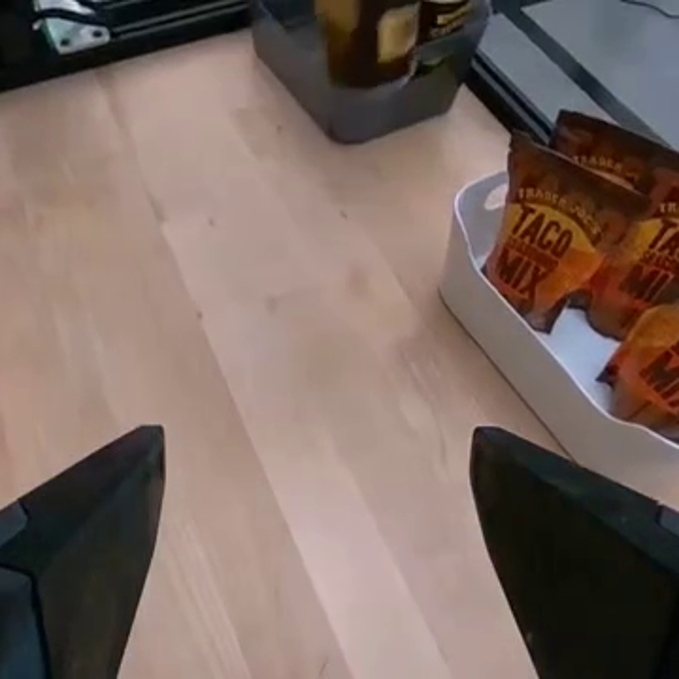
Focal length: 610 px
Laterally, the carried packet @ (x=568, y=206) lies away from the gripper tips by 15.6 cm to the right.
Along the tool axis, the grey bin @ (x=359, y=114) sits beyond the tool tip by 41.5 cm.
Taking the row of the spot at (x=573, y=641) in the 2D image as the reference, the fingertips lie above it.
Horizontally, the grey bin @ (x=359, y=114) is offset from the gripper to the right.
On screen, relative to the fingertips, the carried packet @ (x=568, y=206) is higher.
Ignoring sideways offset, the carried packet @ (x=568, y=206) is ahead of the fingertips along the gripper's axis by 23.6 cm.
